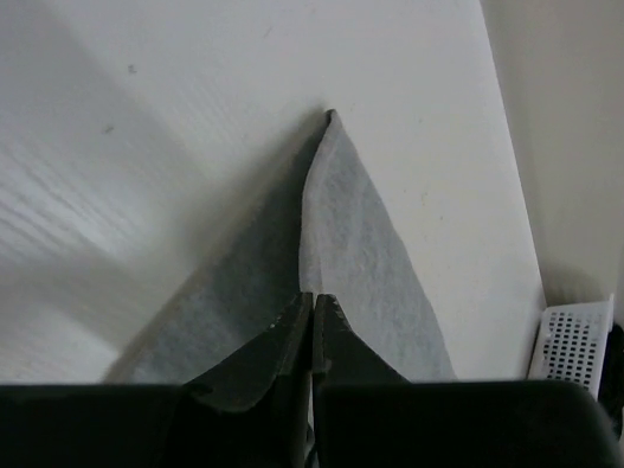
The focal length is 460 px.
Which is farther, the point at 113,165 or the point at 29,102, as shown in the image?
the point at 113,165

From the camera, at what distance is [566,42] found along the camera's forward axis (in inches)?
18.05

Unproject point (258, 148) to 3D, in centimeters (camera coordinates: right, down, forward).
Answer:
(-2.5, -4.1, 22.5)

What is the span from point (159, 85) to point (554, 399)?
0.182 m

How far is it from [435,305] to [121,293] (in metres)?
0.298

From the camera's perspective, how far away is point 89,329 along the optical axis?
0.166m

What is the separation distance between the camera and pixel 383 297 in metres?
0.326

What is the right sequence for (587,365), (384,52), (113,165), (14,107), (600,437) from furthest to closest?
(587,365) → (384,52) → (113,165) → (14,107) → (600,437)

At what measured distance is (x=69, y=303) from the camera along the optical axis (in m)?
0.160

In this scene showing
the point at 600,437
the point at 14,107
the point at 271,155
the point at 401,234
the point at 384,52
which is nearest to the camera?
the point at 600,437

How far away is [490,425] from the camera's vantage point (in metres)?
0.030

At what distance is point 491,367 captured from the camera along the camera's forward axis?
1.874ft

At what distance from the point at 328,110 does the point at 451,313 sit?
0.262m

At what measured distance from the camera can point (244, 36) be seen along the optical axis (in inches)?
8.44

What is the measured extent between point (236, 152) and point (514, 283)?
52.6 cm

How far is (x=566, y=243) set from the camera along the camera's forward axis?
2.307 feet

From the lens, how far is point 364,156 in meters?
0.299

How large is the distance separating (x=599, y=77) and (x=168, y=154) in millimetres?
473

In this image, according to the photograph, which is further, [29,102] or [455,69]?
[455,69]

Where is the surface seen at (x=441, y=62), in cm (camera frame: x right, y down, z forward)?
(10.6, -14.1, 38.0)

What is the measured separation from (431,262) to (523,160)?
29.0 centimetres

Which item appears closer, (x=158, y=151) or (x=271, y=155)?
(x=158, y=151)

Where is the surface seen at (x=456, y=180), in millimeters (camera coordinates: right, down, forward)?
(134, -49, 426)
